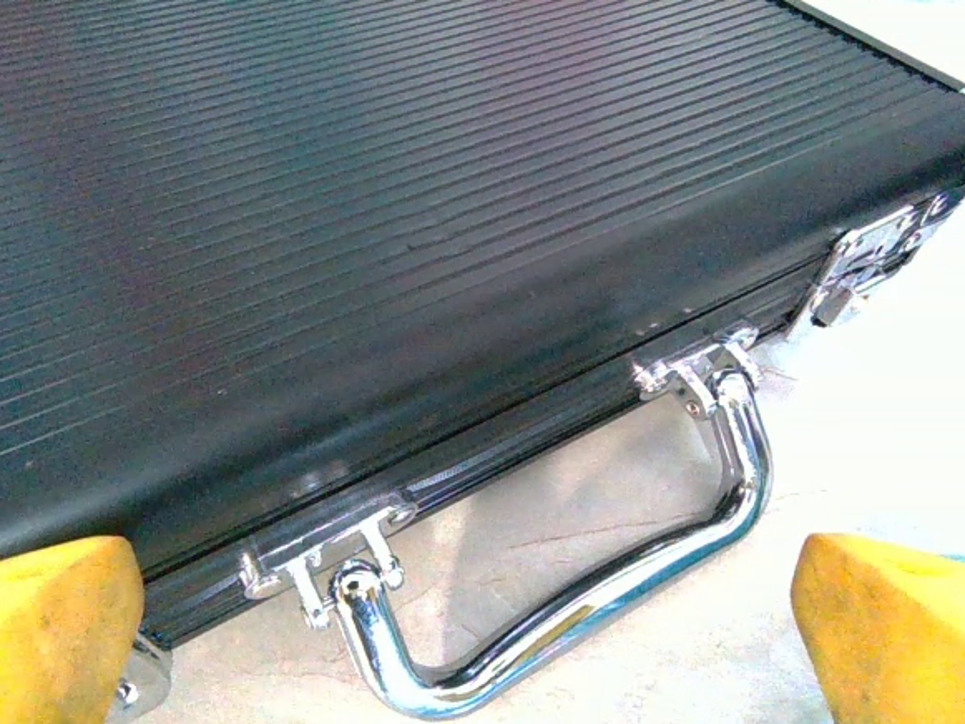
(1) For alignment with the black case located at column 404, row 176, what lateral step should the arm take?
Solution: It comes to 13 millimetres to the left.
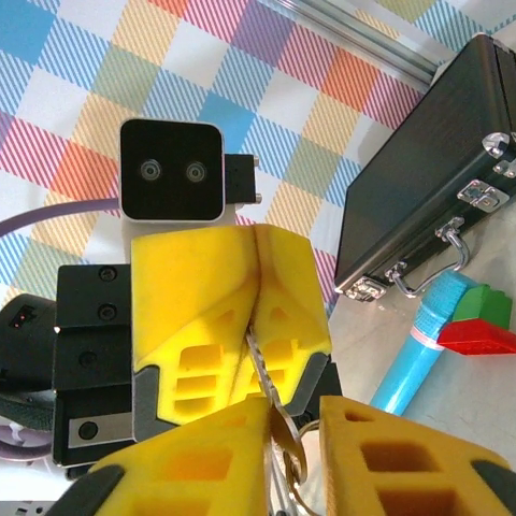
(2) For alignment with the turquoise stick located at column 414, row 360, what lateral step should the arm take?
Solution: It comes to 117 millimetres to the right.
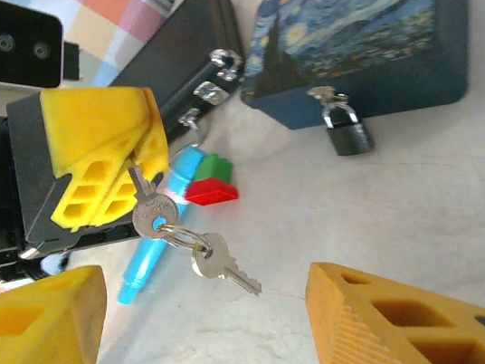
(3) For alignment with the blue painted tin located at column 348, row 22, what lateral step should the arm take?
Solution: It comes to 115 millimetres to the right.
